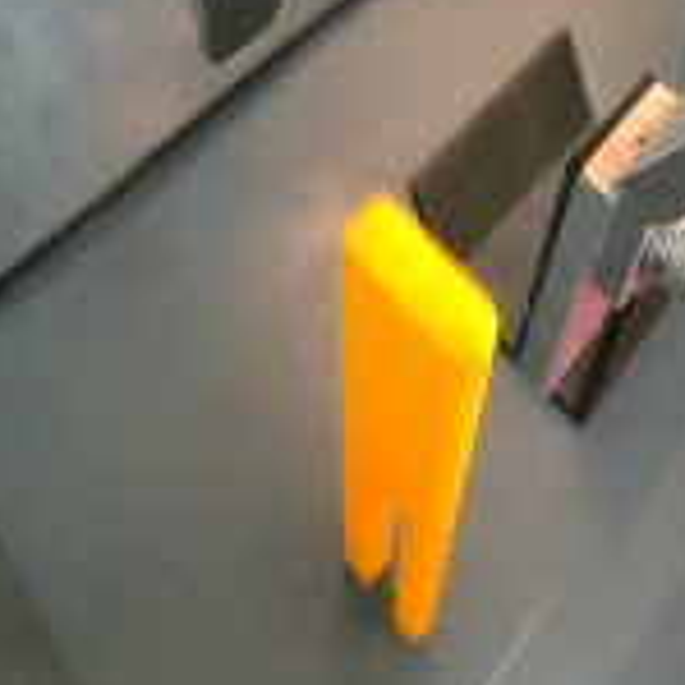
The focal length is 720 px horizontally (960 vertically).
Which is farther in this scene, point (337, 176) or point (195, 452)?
point (337, 176)

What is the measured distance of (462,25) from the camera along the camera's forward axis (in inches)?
16.91

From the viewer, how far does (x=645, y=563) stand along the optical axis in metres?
0.292

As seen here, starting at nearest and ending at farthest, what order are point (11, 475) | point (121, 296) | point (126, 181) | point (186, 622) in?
point (186, 622) < point (11, 475) < point (121, 296) < point (126, 181)

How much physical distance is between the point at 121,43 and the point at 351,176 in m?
0.128

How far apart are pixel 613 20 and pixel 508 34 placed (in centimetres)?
6.6

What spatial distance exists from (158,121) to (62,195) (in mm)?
57

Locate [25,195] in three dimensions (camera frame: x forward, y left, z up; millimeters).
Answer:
(341, 153, 53)

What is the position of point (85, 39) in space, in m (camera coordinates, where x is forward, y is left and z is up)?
(0.351, 0.128, 0.113)

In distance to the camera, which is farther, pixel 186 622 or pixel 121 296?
pixel 121 296

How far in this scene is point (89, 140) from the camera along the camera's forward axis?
35.5cm

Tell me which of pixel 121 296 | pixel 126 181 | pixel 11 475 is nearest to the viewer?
pixel 11 475

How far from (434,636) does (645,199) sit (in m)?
0.205

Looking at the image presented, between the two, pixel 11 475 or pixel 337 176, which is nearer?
pixel 11 475

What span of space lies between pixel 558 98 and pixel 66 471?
274 millimetres

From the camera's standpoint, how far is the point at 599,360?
286 mm

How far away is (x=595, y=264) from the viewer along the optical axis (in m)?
0.107

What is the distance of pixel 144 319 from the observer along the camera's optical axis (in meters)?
0.340

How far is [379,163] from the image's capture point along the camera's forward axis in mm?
382

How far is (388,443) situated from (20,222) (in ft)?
0.747

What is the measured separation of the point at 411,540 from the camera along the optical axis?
22.2cm

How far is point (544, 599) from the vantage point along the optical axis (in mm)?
285

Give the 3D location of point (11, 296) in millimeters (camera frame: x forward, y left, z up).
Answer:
(345, 160, 17)
